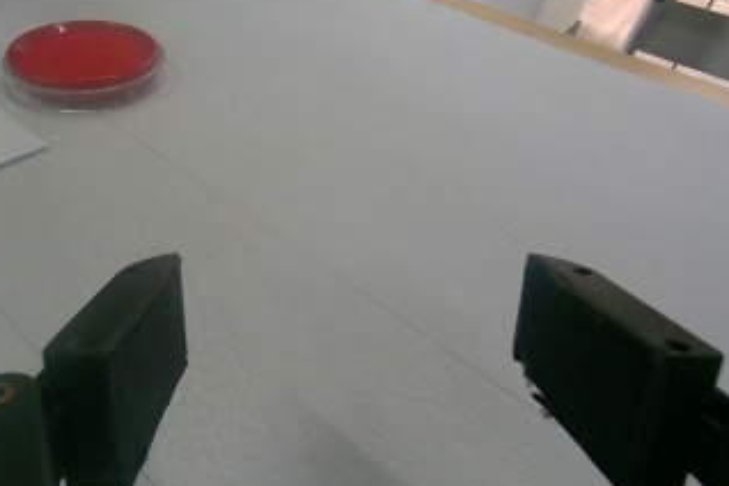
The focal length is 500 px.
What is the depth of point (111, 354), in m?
0.066
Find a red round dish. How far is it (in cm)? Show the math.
Location: (83, 63)
Opposite edges: (5, 64), (159, 64)
Size in pixels = 159 - 5 = 154 px
Actual size ≈ 7.4 cm
Depth = focal length · actual size / size in pixels = 500 · 7.4 / 154 = 24.0 cm
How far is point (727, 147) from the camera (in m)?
0.284
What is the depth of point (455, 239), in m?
0.206
